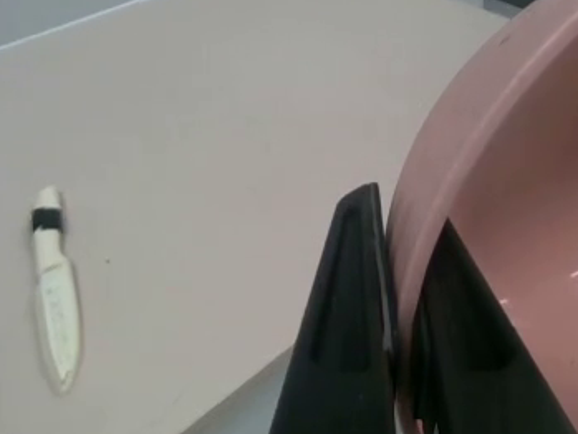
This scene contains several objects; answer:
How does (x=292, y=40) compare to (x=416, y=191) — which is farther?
(x=292, y=40)

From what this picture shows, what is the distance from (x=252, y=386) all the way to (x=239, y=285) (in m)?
0.084

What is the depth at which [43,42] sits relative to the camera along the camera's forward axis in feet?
2.476

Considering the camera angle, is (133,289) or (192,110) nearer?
(133,289)

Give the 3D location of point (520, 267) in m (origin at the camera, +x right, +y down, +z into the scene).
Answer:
(0.065, 0.014, 0.145)

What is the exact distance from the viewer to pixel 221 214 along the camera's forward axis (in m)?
0.481

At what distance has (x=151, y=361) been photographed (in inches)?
14.67

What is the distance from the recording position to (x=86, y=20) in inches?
30.72

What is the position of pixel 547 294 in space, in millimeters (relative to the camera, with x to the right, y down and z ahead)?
(75, 22, 148)

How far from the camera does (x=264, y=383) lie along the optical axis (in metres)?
0.366

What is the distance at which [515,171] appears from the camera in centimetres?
13.3

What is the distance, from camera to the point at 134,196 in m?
0.507

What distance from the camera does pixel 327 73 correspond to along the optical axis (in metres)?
0.667

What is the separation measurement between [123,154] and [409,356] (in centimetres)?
51.4

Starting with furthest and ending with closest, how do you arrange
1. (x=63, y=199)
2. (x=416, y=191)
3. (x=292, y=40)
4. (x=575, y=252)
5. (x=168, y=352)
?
(x=292, y=40) > (x=63, y=199) > (x=168, y=352) > (x=575, y=252) > (x=416, y=191)

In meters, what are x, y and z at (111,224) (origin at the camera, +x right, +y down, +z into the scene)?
(-0.149, 0.007, 0.479)

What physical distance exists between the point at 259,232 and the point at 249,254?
0.084 ft

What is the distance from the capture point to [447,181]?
0.082m

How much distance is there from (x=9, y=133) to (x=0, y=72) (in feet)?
0.509

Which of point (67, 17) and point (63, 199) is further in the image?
point (67, 17)

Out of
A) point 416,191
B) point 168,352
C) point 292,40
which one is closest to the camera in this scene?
point 416,191

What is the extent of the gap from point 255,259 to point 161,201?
117 millimetres

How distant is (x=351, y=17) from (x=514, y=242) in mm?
713
